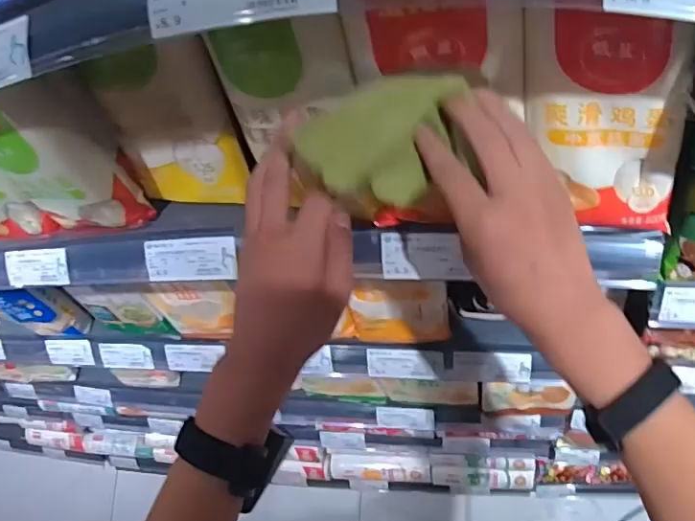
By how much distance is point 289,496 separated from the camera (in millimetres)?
1475

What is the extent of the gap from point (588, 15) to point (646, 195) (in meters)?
0.158

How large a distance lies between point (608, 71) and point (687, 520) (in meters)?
0.277

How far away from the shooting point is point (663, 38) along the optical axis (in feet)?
0.963

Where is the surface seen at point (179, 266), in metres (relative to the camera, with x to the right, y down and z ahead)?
(-0.155, 0.001, 0.530)

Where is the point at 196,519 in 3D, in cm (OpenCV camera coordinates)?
(-9.8, 15.4, 33.0)

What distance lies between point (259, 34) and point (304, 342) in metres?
0.205

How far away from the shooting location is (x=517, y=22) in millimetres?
328

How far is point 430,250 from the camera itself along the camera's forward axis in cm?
47.5

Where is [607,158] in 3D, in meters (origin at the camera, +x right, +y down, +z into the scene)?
(0.176, -0.077, 0.377)

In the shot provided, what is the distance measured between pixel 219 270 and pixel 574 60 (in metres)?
0.343

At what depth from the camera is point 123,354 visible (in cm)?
81.2

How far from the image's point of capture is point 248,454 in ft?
1.219

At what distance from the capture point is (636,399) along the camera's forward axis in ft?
1.043

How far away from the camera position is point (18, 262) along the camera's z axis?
58.1 cm

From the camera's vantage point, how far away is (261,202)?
0.399 meters
